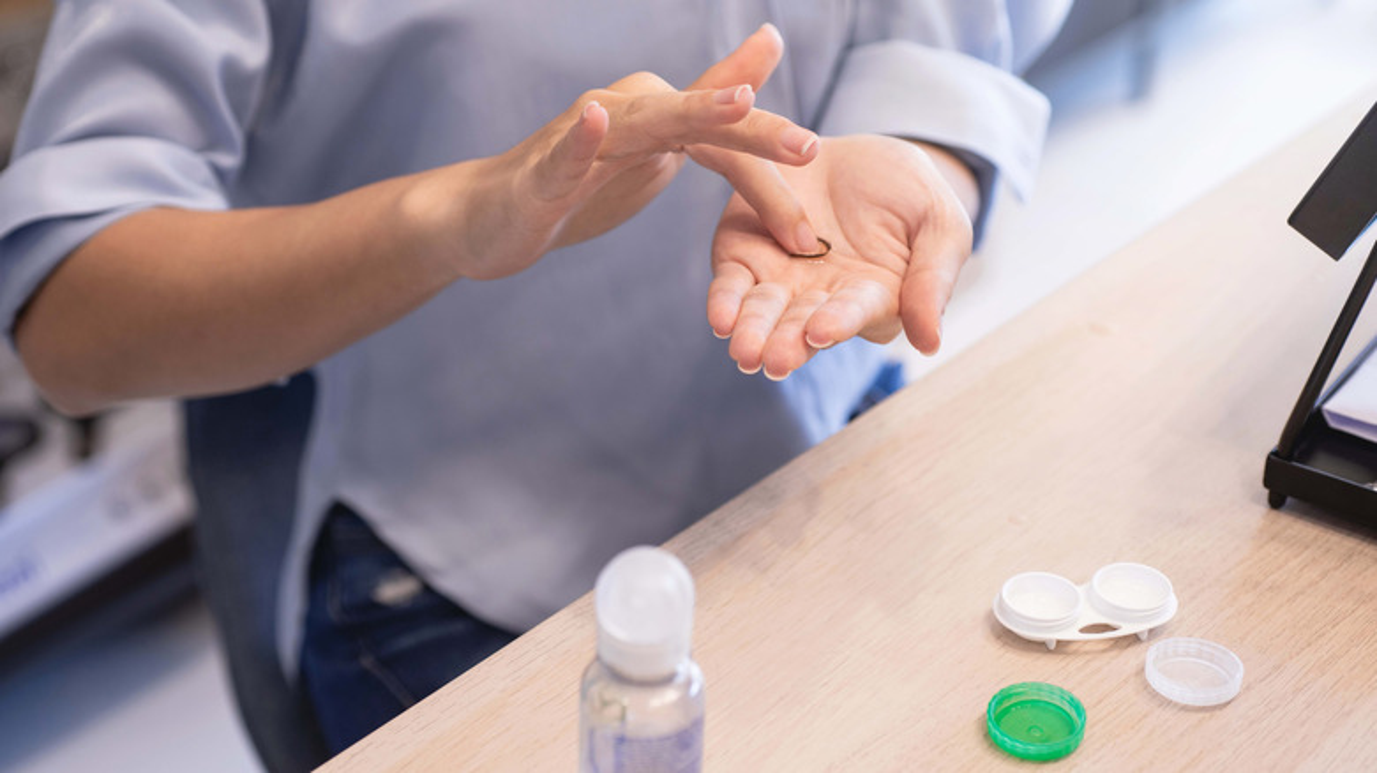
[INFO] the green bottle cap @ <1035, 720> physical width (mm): 33
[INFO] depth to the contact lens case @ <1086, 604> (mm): 697
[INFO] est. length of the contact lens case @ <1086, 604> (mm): 63
